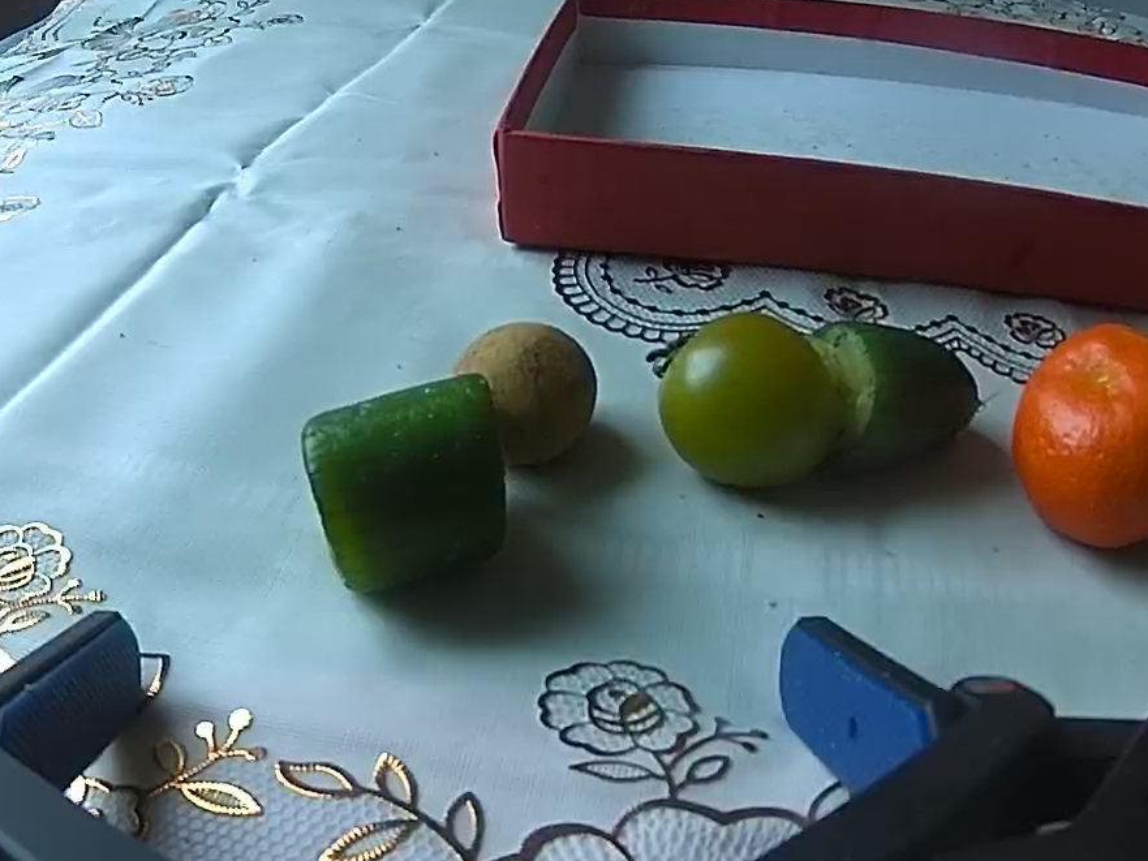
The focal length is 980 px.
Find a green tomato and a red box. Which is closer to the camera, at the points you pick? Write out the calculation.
Green tomato: at (752, 405), depth ≈ 17.6 cm
Red box: at (962, 99), depth ≈ 36.2 cm
Comparison: 17.6 < 36.2
Closer: green tomato
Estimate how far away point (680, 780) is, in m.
0.136
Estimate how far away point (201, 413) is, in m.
0.217
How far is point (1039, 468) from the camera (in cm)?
16.6
